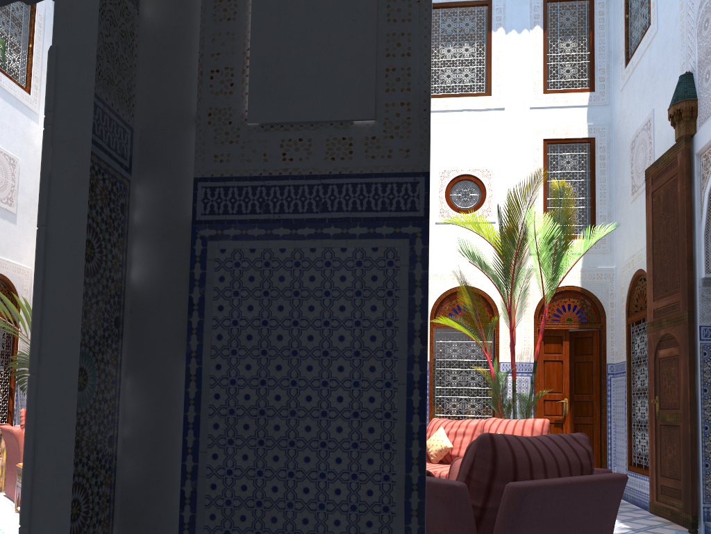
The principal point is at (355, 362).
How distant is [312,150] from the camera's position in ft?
3.93

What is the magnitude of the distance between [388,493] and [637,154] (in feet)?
16.0

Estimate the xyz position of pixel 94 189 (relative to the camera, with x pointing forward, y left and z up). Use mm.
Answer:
(1106, 475, 315)

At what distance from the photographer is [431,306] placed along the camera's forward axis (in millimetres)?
5778

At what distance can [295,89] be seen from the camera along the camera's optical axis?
1206mm

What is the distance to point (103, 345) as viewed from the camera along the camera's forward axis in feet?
3.76

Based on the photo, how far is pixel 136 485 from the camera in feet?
3.95

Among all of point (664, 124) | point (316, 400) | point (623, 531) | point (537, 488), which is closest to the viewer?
point (316, 400)

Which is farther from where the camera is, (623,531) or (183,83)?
(623,531)

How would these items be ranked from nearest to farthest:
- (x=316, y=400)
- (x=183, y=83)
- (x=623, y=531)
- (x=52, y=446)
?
(x=52, y=446), (x=316, y=400), (x=183, y=83), (x=623, y=531)

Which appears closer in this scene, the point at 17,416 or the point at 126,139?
the point at 126,139

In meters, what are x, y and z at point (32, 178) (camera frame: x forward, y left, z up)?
(6.12, 3.24, 1.86)

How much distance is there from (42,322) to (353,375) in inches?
21.0

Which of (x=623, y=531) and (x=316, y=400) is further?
(x=623, y=531)

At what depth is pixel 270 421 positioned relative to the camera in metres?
1.17

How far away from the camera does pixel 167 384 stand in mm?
1214

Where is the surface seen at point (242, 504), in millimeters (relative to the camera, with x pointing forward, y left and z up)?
(1163, 216, -270)

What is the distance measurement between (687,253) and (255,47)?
3.48 metres

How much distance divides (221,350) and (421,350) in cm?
39

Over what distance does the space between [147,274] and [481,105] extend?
5.43 metres

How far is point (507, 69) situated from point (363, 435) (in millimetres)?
5770

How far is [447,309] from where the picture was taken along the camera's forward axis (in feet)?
19.0

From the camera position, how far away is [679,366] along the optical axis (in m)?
3.93
